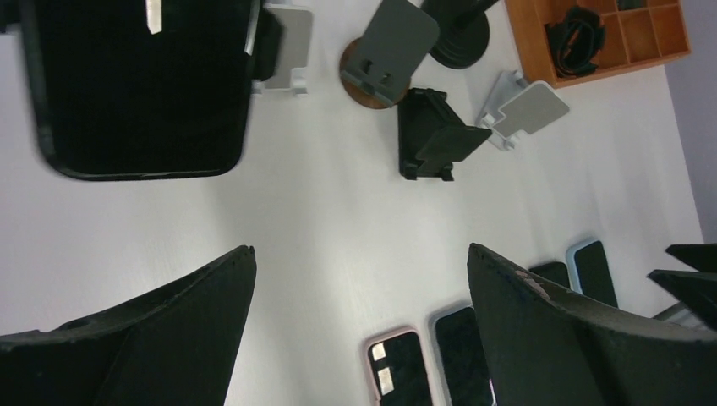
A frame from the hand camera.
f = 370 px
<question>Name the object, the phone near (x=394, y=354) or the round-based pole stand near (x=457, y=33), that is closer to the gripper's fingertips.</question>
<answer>phone</answer>
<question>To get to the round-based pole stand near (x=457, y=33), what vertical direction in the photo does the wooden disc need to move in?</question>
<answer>up</answer>
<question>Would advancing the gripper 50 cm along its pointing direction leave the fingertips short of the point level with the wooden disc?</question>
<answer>Nope.</answer>
